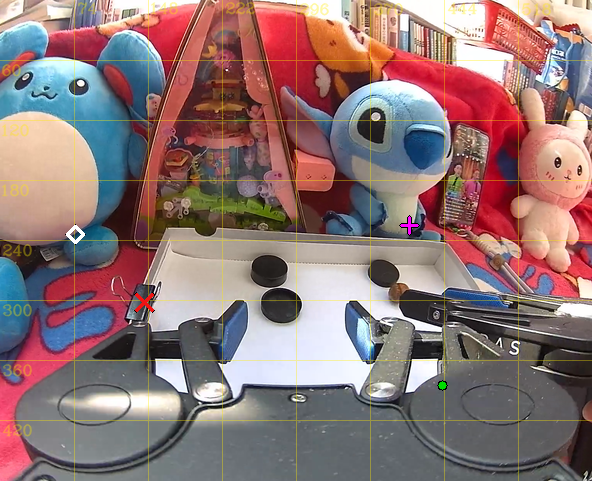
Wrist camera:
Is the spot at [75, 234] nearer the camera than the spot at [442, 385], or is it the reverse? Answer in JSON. {"result": "spot at [442, 385]"}
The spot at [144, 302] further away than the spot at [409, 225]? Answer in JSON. {"result": false}
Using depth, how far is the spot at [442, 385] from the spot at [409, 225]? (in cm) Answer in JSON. {"result_cm": 26.8}
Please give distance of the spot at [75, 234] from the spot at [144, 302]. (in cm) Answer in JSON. {"result_cm": 12.3}
